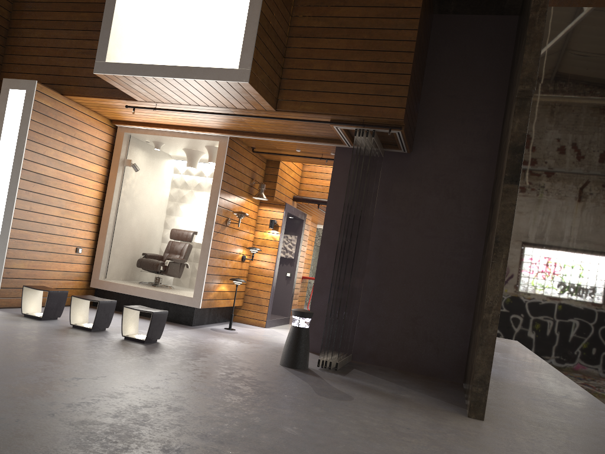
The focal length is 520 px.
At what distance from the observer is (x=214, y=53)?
7.72 m

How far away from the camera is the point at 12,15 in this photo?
7.80m

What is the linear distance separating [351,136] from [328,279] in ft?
6.72

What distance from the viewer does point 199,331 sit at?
786cm

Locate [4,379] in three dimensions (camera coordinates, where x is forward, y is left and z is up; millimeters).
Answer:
(3910, 2227, -946)

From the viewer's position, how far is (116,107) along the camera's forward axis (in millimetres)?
7683

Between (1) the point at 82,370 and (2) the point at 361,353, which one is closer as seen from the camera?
(1) the point at 82,370

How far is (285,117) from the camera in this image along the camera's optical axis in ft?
22.1

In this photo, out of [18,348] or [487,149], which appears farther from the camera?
[487,149]

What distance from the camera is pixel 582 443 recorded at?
15.8 ft

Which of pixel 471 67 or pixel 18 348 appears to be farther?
pixel 471 67

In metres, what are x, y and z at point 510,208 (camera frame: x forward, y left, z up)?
(5.15, -2.05, 0.43)

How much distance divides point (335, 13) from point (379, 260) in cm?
328

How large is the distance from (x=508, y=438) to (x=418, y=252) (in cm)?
319

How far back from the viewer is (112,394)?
13.1ft

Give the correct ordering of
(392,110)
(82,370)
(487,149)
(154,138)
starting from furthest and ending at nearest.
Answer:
(154,138) → (487,149) → (392,110) → (82,370)

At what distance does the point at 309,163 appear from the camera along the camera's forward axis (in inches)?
371

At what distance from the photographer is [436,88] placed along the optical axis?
7.41 m

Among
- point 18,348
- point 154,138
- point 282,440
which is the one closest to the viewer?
point 282,440

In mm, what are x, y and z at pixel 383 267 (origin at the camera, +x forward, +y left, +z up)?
(7436, -1146, -203)

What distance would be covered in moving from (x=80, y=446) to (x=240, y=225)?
628cm

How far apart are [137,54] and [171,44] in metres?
0.83

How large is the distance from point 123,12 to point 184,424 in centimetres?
513
